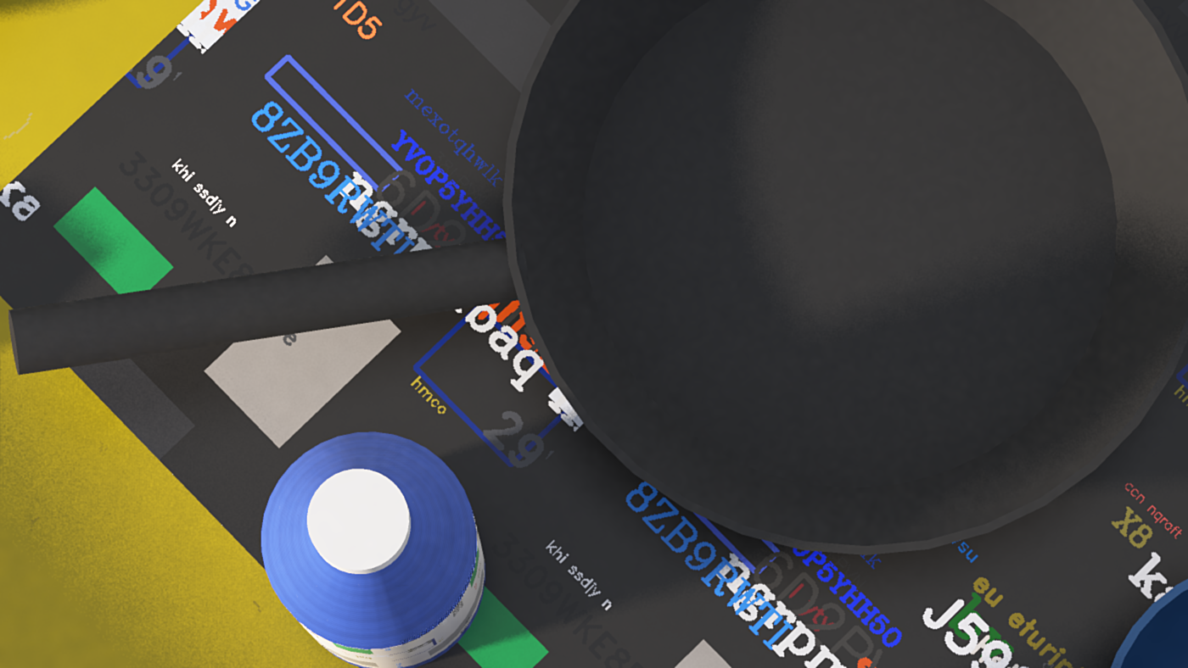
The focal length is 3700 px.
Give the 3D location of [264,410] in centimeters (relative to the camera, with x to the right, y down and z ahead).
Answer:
(-11.4, 2.7, 127.9)

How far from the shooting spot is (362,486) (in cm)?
109.2

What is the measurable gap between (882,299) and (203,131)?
0.244m

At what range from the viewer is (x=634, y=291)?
1.282 m

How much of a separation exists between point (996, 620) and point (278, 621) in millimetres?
246

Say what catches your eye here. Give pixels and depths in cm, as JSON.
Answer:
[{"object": "pan", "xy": [800, 256], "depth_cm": 128.5}]

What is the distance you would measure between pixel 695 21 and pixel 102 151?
0.697 ft

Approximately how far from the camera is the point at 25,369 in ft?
3.976

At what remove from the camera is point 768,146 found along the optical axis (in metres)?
1.291

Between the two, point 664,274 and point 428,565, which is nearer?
point 428,565

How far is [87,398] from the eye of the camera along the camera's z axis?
50.39 inches

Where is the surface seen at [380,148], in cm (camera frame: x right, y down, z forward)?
(-7.5, -6.5, 129.4)

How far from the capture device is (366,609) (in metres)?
1.125

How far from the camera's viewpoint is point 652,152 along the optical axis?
1.290 m

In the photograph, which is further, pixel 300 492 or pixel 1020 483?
pixel 1020 483

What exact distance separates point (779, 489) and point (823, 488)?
17 millimetres

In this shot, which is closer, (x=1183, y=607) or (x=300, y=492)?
(x=300, y=492)

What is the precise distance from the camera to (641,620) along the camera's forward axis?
126.9 cm
